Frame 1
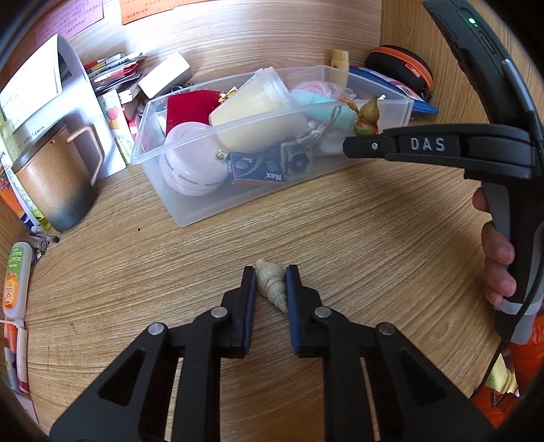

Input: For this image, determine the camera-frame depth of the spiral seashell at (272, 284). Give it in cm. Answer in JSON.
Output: {"answer_cm": 11.3}
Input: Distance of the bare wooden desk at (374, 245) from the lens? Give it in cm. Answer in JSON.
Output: {"answer_cm": 14.4}
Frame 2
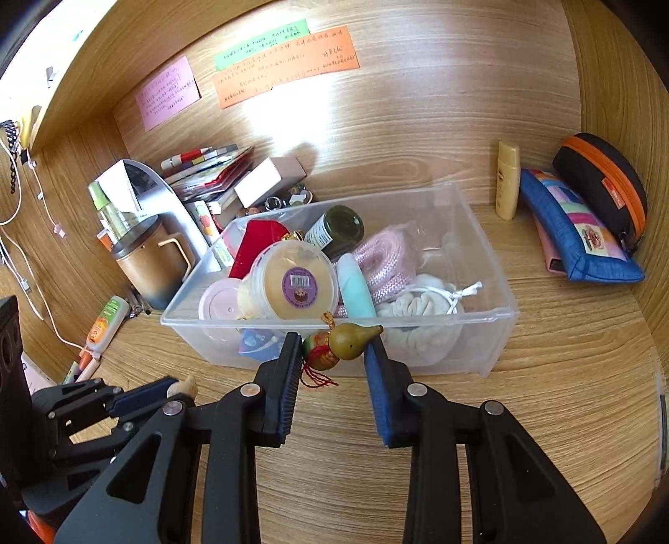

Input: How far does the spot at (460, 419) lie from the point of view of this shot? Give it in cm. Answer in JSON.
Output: {"answer_cm": 6.7}
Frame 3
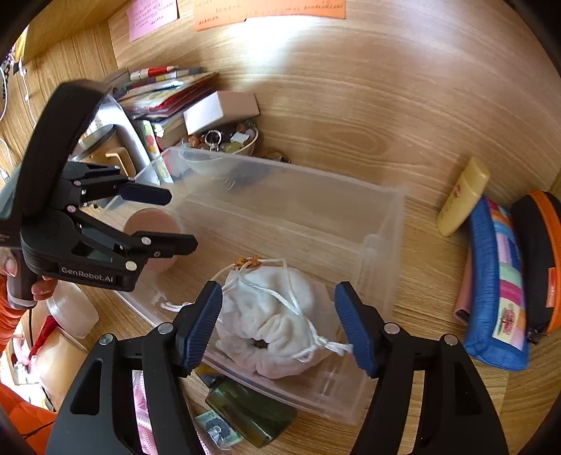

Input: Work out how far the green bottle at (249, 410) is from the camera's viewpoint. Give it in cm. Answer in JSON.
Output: {"answer_cm": 10.3}
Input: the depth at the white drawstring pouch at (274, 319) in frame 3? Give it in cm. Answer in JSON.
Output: {"answer_cm": 10.8}
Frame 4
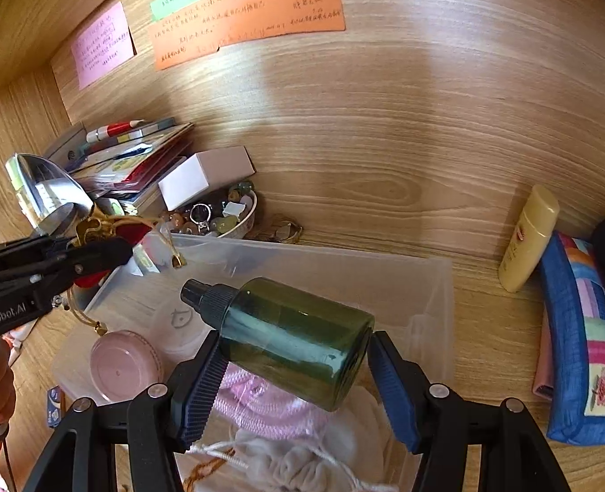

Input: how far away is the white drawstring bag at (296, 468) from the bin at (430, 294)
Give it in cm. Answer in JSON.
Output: {"answer_cm": 13.8}
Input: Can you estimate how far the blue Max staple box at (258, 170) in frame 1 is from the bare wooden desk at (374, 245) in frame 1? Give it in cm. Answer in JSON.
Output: {"answer_cm": 10.4}
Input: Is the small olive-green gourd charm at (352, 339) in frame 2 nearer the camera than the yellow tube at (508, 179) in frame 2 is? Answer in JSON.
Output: {"answer": true}
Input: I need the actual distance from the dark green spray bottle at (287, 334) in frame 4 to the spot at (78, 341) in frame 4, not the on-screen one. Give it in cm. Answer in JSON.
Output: {"answer_cm": 31.0}
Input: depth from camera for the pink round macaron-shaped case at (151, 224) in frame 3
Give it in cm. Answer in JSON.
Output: {"answer_cm": 17.7}
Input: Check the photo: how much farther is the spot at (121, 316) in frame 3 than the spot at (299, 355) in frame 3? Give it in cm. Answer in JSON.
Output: {"answer_cm": 7.7}
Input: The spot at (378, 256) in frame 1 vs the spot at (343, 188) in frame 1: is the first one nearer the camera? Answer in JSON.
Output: {"answer": true}
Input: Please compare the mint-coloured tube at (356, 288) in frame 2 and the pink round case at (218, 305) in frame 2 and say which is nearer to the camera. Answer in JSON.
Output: {"answer": "mint-coloured tube"}
